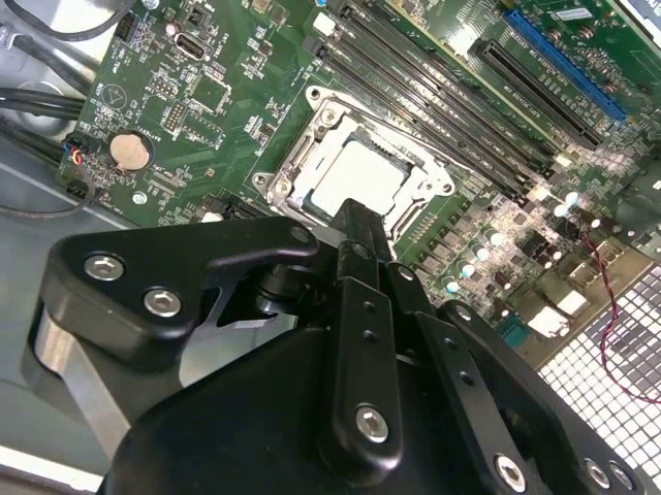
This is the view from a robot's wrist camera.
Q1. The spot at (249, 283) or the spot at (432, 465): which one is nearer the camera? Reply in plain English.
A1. That would be the spot at (432, 465).

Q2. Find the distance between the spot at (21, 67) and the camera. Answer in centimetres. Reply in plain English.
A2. The depth is 21.6 centimetres.

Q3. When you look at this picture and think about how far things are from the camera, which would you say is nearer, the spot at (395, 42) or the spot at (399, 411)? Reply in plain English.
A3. The spot at (399, 411) sits closer.

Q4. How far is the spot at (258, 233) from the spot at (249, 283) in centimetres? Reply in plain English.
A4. That's roughly 1.4 centimetres.

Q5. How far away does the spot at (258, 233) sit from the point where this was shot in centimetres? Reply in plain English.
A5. The depth is 10.3 centimetres.

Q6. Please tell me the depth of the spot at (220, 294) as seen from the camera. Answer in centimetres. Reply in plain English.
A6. Depth: 9.3 centimetres.

